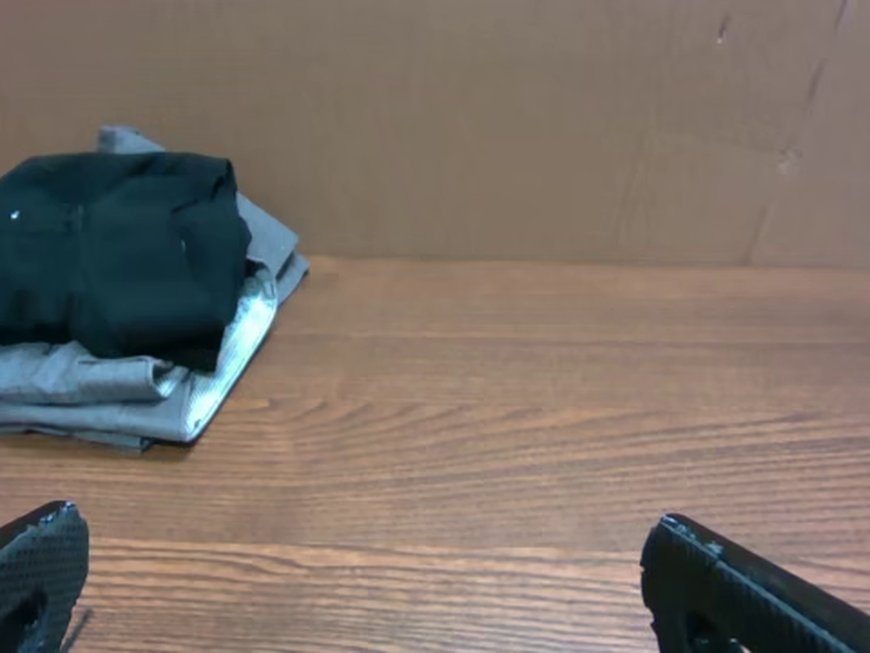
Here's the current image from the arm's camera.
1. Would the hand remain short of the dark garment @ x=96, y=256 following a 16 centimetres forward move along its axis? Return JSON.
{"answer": true}
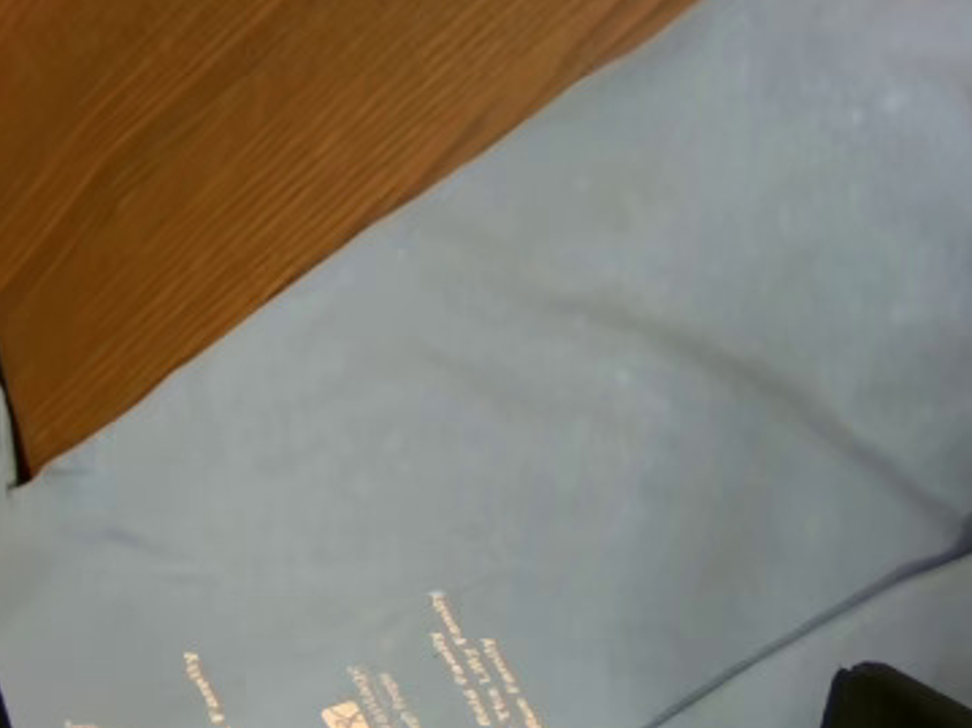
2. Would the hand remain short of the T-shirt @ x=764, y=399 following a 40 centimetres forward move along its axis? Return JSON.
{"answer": false}
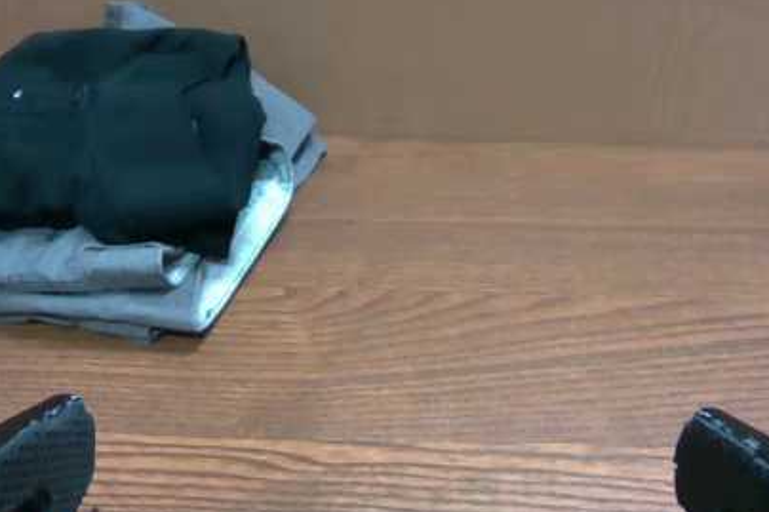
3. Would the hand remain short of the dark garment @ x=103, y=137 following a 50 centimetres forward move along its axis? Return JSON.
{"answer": false}
